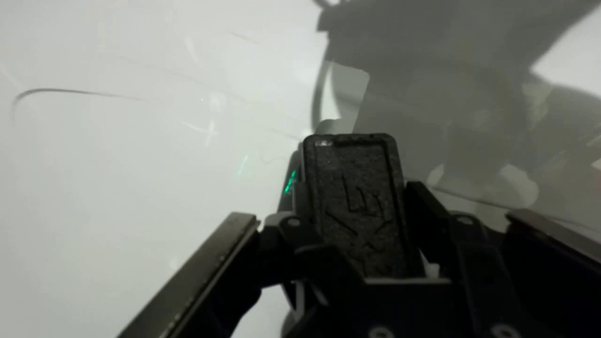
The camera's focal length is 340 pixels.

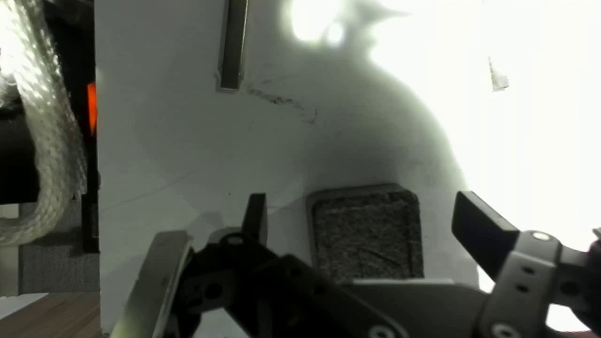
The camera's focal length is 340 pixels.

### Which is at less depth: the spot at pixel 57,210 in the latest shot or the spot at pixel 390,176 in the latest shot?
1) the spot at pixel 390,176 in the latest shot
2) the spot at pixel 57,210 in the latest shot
1)

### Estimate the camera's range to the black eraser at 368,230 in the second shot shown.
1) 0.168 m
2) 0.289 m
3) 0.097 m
1)

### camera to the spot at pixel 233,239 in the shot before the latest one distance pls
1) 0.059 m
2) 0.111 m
2)

